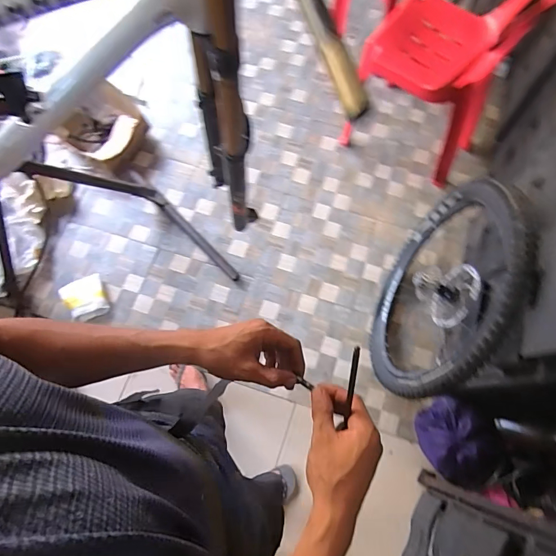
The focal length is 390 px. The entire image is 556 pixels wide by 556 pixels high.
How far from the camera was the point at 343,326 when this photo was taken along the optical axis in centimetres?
145.4

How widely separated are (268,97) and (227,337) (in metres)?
1.612

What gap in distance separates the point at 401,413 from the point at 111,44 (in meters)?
1.275

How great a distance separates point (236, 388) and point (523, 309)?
3.040ft

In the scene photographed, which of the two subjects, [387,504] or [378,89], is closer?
[387,504]

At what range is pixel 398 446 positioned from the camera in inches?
51.06

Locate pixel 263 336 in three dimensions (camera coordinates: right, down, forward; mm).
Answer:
(-16, 69, 448)

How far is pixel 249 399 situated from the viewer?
1363 millimetres

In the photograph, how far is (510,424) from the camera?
1.161 m

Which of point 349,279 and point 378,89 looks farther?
point 378,89

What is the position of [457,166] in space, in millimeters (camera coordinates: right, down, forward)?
(772, -465, 1706)

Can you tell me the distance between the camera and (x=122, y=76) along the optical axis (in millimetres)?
1710

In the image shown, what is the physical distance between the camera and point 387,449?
1308 millimetres

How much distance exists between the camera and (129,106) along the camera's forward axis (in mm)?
1632

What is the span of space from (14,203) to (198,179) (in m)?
0.712

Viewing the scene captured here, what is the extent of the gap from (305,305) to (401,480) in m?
0.690

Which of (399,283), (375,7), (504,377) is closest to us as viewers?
(504,377)

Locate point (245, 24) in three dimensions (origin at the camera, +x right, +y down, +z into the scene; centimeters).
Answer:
(-15.2, -118.6, 197.5)

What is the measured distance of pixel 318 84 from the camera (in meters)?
1.783

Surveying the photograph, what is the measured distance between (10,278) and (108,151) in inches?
24.59

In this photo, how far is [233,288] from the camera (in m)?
1.503

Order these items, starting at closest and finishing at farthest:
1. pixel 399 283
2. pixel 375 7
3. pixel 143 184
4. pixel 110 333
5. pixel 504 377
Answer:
1. pixel 110 333
2. pixel 504 377
3. pixel 399 283
4. pixel 143 184
5. pixel 375 7

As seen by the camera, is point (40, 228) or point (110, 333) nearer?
point (110, 333)
